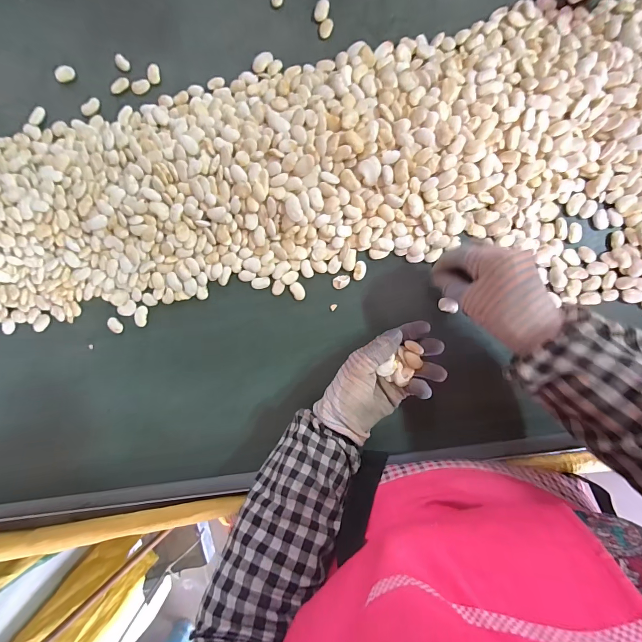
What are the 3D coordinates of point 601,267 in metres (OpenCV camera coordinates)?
(0.348, -0.066, 0.395)

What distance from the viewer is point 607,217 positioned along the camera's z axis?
0.394 meters

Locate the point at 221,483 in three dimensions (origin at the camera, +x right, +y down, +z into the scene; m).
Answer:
(-0.140, 0.229, 0.448)

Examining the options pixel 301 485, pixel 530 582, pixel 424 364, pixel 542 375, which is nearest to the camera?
pixel 530 582

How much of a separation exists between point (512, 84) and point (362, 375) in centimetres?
37.9

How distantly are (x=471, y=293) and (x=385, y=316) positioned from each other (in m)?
0.125

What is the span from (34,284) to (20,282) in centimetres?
2.0

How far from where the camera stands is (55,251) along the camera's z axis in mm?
426

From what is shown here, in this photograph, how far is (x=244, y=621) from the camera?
270 millimetres

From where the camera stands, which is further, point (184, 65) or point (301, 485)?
point (184, 65)

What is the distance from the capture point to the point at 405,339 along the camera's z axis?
15.10 inches

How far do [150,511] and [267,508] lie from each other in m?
0.224

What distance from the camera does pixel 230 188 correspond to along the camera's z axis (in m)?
0.393

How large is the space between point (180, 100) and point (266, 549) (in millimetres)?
534

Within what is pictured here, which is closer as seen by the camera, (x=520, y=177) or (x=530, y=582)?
(x=530, y=582)

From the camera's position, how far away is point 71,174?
1.340ft

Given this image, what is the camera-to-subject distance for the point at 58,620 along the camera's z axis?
83.5 cm

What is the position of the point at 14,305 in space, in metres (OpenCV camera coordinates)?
(-0.428, -0.021, 0.444)

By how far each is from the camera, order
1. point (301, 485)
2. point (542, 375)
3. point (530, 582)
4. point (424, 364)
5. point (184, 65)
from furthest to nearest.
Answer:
point (184, 65) → point (424, 364) → point (301, 485) → point (542, 375) → point (530, 582)

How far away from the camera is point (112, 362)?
1.491ft

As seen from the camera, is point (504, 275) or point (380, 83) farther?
point (380, 83)

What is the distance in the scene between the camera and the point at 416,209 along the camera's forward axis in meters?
0.388

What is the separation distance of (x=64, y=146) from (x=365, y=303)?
44.8 cm
